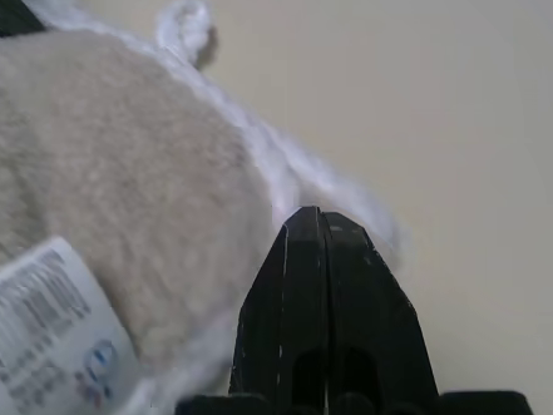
What depth does the camera see point <482, 221> at? Round it. 17 centimetres, roughly.
How far from the camera would you say point <365, 35> is? Round it. It's about 22 centimetres away.
What's the distance to point <484, 55> from the camera position? Round it. Roughly 23 centimetres from the viewpoint.
dist point <231, 237> to point <238, 163>? Round it. About 2 centimetres apart.
